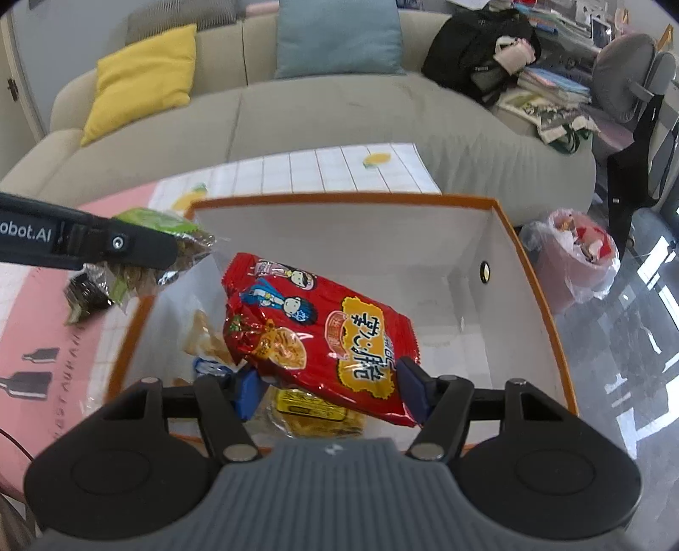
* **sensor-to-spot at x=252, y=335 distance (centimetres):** 12.2
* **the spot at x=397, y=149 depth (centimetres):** 55.3
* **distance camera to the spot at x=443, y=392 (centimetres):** 9.2
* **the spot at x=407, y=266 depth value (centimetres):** 33.1
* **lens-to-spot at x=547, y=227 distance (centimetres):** 64.0
